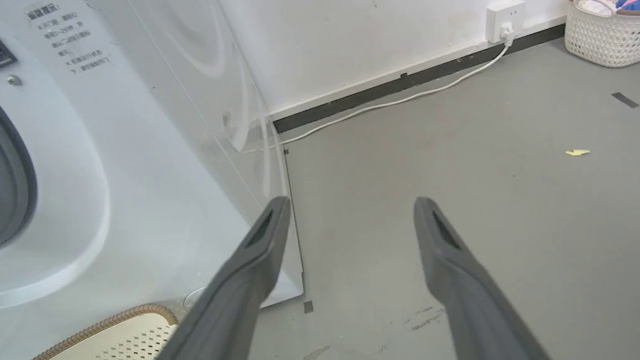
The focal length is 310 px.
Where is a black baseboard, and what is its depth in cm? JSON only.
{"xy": [475, 59], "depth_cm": 92.9}
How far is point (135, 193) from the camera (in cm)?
32.8
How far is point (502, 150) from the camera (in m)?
0.720
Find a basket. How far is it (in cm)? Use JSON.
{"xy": [615, 37], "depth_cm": 75.0}
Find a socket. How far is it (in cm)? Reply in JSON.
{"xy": [506, 12], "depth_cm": 84.3}
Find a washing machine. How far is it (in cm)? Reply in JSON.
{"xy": [114, 168], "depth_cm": 30.3}
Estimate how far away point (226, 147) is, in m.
0.407
